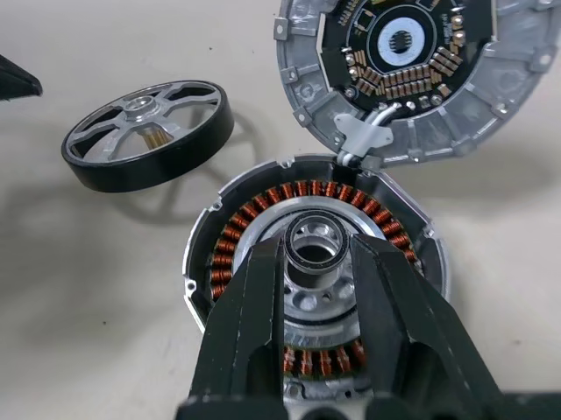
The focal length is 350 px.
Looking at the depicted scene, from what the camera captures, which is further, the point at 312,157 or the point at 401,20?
the point at 312,157

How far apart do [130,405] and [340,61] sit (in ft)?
0.492

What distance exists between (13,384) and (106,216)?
0.077 meters

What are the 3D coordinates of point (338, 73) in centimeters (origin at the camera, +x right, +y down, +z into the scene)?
(2.4, -5.3, 13.1)

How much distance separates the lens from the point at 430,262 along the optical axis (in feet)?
0.391

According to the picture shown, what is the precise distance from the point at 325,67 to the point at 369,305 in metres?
0.092

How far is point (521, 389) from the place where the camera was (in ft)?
0.383

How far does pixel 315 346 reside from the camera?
110 millimetres

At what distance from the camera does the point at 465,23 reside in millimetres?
112

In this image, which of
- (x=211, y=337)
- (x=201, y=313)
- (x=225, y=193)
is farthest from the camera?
(x=225, y=193)

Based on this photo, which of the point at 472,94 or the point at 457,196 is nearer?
the point at 472,94

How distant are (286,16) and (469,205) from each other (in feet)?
0.368

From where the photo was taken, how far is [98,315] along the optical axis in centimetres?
14.4

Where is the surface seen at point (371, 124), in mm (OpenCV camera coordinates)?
(36, -33, 130)

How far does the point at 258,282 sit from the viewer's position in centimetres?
7.2

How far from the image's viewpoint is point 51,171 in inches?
7.46

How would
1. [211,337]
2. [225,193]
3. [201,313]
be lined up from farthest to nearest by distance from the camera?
[225,193]
[201,313]
[211,337]

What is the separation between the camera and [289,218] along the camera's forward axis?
0.133m

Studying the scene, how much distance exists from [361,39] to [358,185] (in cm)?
5.5

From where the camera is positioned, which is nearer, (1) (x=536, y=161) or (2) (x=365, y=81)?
(2) (x=365, y=81)

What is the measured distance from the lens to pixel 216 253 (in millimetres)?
131

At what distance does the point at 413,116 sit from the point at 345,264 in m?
0.060

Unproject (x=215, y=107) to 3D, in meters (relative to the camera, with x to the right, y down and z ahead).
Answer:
(-0.029, -0.051, 0.167)
